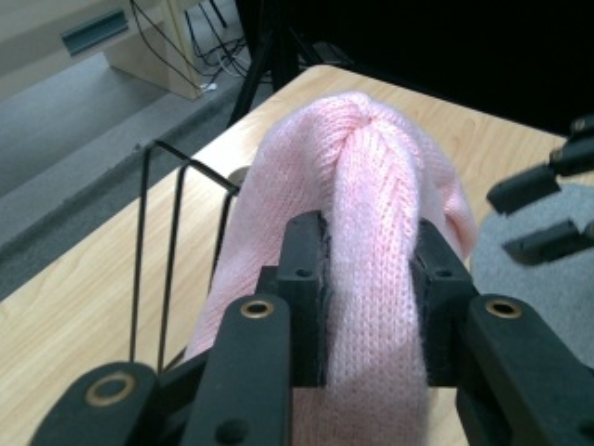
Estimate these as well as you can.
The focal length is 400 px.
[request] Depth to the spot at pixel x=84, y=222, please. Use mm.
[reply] 1237 millimeters
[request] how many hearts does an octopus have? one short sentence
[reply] An octopus has three hearts.
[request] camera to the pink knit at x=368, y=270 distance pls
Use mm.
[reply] 82 millimeters
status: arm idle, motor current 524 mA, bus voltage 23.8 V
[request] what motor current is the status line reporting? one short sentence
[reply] The motor current is 524 mA.
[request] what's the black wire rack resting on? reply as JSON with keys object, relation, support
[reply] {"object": "black wire rack", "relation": "on", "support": "wooden table"}
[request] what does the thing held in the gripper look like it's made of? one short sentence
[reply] It looks like soft knitted fabric.
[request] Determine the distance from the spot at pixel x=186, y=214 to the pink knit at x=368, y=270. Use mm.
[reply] 356 millimeters
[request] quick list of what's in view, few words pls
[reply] pink knit item, gripper fingers, wire rack, table, grey round item, cables
